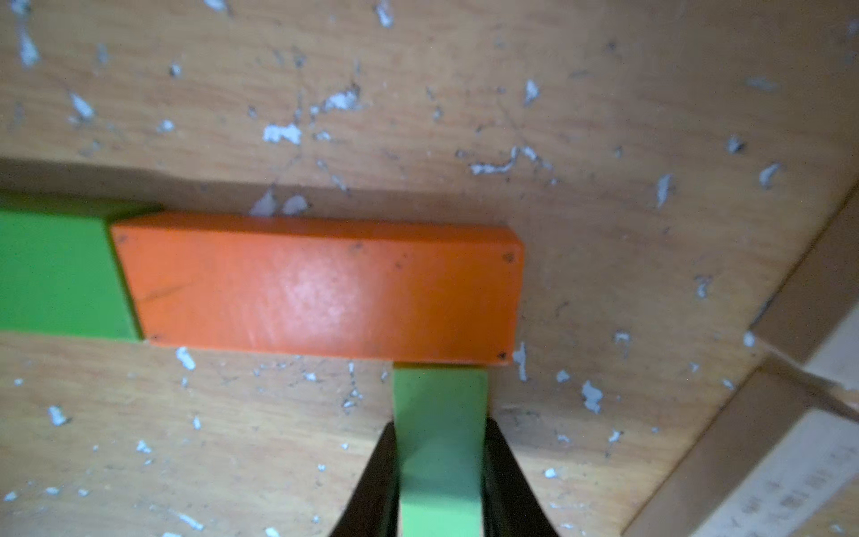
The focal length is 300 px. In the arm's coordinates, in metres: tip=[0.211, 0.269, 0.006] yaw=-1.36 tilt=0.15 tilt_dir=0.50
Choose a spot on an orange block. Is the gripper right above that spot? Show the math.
Orange block: pixel (325, 288)
Where the gripper would land: (436, 437)
Error right in the image ≈ -0.025 m
Error up in the image ≈ 0.052 m
Image right, in the arm's axes = (cos(yaw), sin(yaw)) = (cos(-1.36), sin(-1.36)) = (0.209, -0.978)
Image up, in the arm's axes = (-sin(yaw), cos(yaw)) = (0.978, 0.209)
Move = error right * image right + error up * image up = -0.025 * (0.209, -0.978) + 0.052 * (0.978, 0.209) = (0.046, 0.035) m
Goal = tip + move = (0.211, 0.269) + (0.046, 0.035) = (0.257, 0.304) m
Length of the move = sqrt(0.046^2 + 0.035^2) = 0.058 m
Lined up (within 0.02 m)? 0.058 >= 0.02, so no
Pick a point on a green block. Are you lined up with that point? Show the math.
Green block: pixel (440, 399)
Where the gripper would land: (436, 437)
Error right in the image ≈ 0.001 m
Error up in the image ≈ 0.022 m
Image right, in the arm's axes = (cos(yaw), sin(yaw)) = (cos(-1.36), sin(-1.36)) = (0.209, -0.978)
Image up, in the arm's axes = (-sin(yaw), cos(yaw)) = (0.978, 0.209)
Move = error right * image right + error up * image up = 0.001 * (0.209, -0.978) + 0.022 * (0.978, 0.209) = (0.022, 0.004) m
Goal = tip + move = (0.211, 0.269) + (0.022, 0.004) = (0.233, 0.273) m
Length of the move = sqrt(0.022^2 + 0.004^2) = 0.022 m
Lined up (within 0.02 m)? 0.022 >= 0.02, so no
